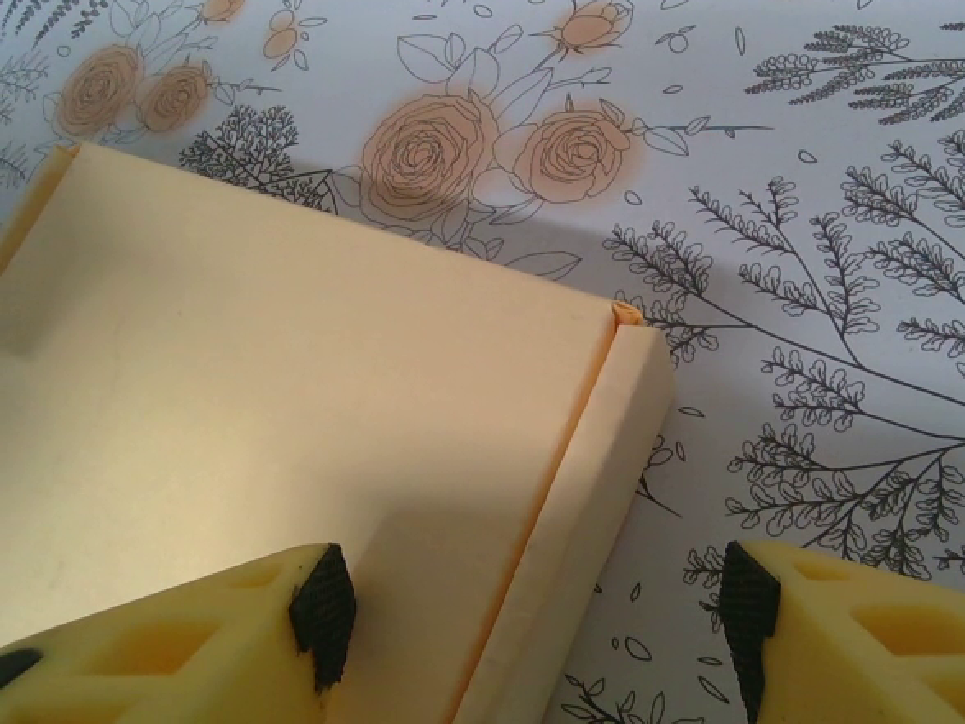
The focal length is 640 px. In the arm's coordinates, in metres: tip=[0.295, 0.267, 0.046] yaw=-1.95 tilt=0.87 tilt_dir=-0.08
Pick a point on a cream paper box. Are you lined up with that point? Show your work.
Cream paper box: pixel (246, 375)
Spot straight below the gripper: (538, 573)
Gap right in the picture ≈ -0.051 m
Gap up in the picture ≈ 0.033 m
Picture right, in the arm's axes = (cos(yaw), sin(yaw)) = (cos(-1.95), sin(-1.95)) = (-0.370, -0.929)
Picture up, in the arm's axes = (-sin(yaw), cos(yaw)) = (0.929, -0.370)
Move = gap right × picture right + gap up × picture up = -0.051 × (-0.370, -0.929) + 0.033 × (0.929, -0.370) = (0.050, 0.035) m
New position = tip + move = (0.295, 0.267) + (0.050, 0.035) = (0.345, 0.302) m
Length of the move = √(0.050² + 0.035²) = 0.061 m
Lined up (within 0.02 m)? 0.061 ≥ 0.02, so no
